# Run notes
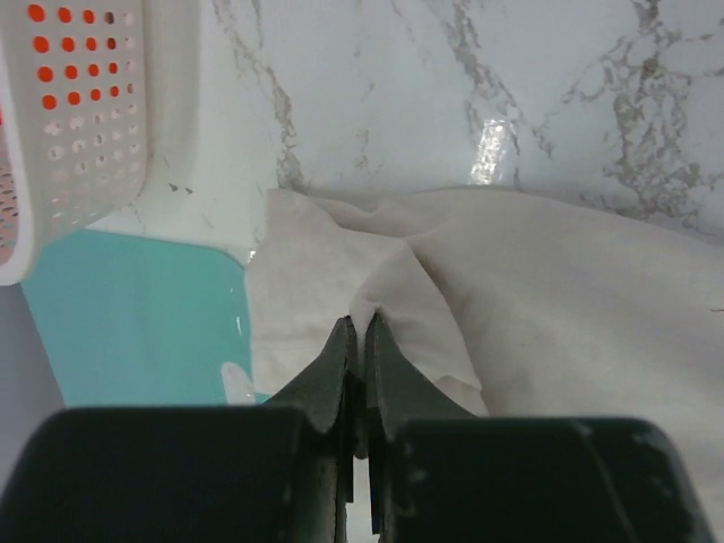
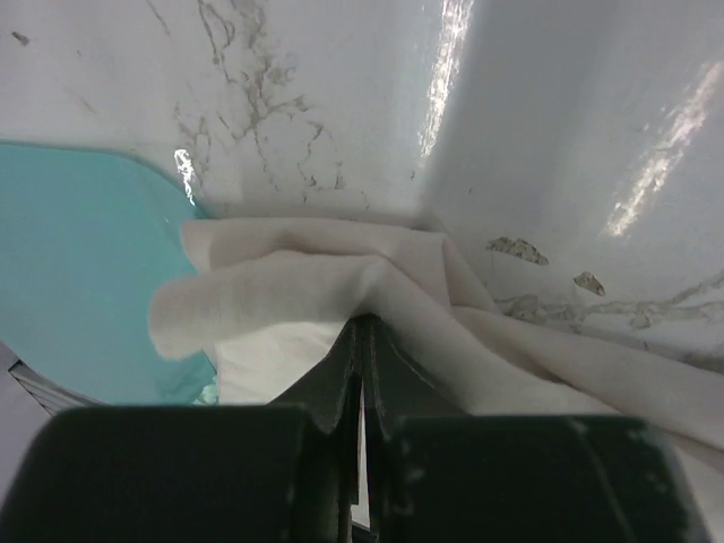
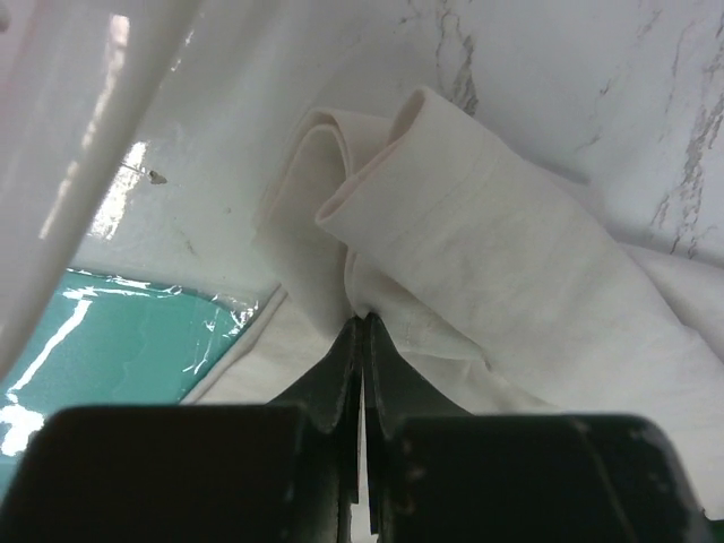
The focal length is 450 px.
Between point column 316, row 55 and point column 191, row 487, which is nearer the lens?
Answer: Point column 191, row 487 is nearer.
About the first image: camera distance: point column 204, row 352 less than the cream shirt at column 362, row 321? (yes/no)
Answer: No
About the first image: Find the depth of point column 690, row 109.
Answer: Somewhere near 146 mm.
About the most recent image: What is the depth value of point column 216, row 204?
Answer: The camera is 133 mm from point column 216, row 204.
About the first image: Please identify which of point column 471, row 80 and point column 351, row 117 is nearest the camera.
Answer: It's point column 471, row 80.
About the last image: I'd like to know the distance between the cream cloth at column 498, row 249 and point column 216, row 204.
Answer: I get 84 mm.
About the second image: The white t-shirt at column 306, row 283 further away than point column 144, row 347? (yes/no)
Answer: No
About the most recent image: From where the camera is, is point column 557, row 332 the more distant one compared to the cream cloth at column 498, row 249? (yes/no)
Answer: Yes
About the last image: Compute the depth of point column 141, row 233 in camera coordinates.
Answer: Roughly 133 mm.
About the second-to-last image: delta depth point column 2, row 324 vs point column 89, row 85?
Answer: Point column 2, row 324 is 209 mm farther back.
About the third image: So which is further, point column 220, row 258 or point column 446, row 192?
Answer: Point column 220, row 258, by depth.
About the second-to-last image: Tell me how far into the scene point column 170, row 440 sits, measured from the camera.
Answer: Depth: 32 mm.
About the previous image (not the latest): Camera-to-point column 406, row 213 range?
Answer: Looks like 124 mm.
